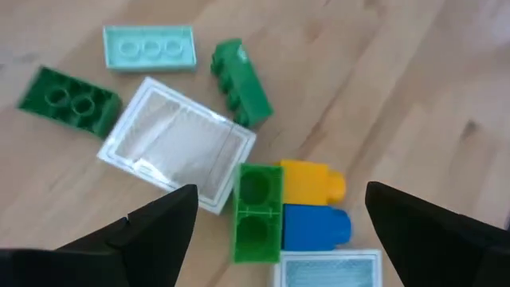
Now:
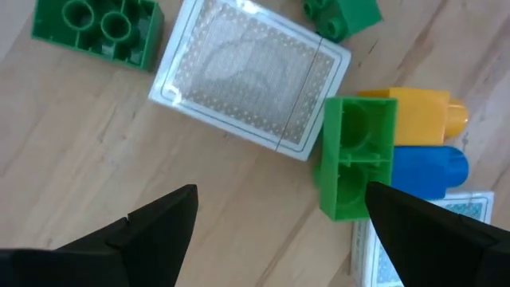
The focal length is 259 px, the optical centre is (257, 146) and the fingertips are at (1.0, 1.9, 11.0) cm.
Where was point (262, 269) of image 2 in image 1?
out of view
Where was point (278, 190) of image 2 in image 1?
[199, 242]
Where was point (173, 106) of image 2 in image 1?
[116, 164]
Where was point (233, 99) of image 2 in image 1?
[164, 162]
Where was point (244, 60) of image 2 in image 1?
[175, 134]
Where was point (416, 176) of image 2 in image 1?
[306, 230]
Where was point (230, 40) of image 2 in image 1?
[166, 120]
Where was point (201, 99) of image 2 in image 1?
[138, 160]
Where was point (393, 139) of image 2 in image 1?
[281, 196]
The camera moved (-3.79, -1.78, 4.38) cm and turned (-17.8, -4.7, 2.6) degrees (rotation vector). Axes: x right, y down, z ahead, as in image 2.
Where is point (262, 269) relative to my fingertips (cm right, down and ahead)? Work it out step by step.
Match in image 1: out of view, so can't triangulate
Depth by eye: about 17.0 cm
Right of the camera = (x - centre x) * depth / focal length = (262 - 257) * 17.0 / 259 = 0.3 cm
Down from the camera = (y - centre y) * depth / focal length = (269 - 146) * 17.0 / 259 = 8.1 cm
From the fingertips = (right, down, depth) - fingertips = (0.3, 8.1, 17.0) - (1.0, 1.9, 11.0) = (-0.7, 6.2, 6.0) cm
If I closed now, would that point be between the fingertips? no
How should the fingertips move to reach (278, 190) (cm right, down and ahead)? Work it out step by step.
Match in image 1: (199, 242)
Lens distortion: small
Without the rotation = (199, 242) rotated by (17.8, 4.7, -2.6) degrees = (226, 159)
Shift in x = 226 - 278 = -52 px
Pixels from centre = 226 - 257 = -31 px
Depth = (focal length * move right - pixels from centre * move ahead) / shift = (259 * (-3.79) - (-31) * 4.38) / (-52) = (-981.61 - (-135.78)) / (-52) = -845.83 / (-52) = 16.3 cm
Right of the camera = (x - centre x) * depth / focal length = (278 - 257) * 16.3 / 259 = 1.3 cm
Down from the camera = (y - centre y) * depth / focal length = (190 - 146) * 16.3 / 259 = 2.8 cm
From the fingertips = (right, down, depth) - fingertips = (1.3, 2.8, 16.3) - (1.0, 1.9, 11.0) = (0.3, 0.9, 5.3) cm
If I closed now, would that point be between the fingertips? no
